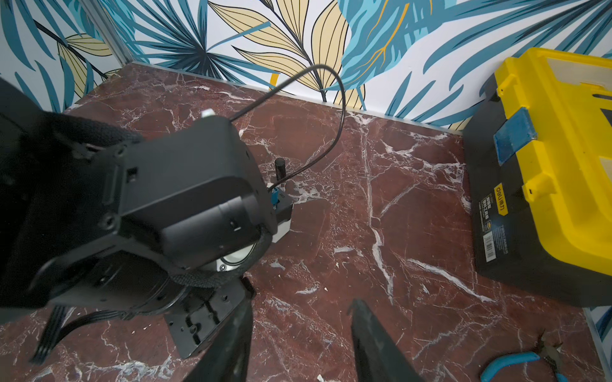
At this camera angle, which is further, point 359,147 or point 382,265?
point 359,147

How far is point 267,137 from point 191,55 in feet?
1.211

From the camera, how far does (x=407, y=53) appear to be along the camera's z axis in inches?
18.04

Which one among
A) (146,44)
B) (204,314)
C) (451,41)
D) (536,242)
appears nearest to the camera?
(204,314)

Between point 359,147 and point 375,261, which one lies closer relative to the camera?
point 375,261

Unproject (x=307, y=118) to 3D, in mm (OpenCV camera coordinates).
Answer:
(18, -162, 538)

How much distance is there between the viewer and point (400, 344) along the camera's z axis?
29.7 centimetres

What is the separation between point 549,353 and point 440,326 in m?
0.136

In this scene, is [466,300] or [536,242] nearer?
[536,242]

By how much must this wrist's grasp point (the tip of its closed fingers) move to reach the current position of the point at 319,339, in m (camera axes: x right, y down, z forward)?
(0.025, 0.146, 0.205)

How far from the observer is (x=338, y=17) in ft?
1.468

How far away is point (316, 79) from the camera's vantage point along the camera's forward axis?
1.851 ft

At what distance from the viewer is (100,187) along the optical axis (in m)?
0.098

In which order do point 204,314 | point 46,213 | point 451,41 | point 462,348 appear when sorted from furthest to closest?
point 451,41
point 462,348
point 204,314
point 46,213

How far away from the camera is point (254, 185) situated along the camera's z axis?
0.112 m

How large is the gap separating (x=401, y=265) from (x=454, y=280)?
0.082 metres

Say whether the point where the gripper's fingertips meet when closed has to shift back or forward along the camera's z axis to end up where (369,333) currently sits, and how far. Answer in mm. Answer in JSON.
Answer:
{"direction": "back", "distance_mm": 22}

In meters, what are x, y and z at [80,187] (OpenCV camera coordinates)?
(-0.102, 0.000, 0.100)

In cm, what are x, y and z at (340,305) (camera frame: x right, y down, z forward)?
(6.0, 16.4, 32.2)

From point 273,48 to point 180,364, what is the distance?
1.997 feet

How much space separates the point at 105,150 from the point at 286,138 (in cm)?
40.9

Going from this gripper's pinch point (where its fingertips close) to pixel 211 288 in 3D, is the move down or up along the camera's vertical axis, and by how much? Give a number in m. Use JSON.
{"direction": "down", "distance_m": 0.030}

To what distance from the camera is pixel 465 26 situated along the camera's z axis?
15.68 inches

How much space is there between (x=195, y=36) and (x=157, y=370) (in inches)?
26.79

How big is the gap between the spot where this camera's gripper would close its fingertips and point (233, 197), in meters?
0.057

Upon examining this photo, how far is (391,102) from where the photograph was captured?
549 millimetres

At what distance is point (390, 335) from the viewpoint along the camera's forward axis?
0.994 ft
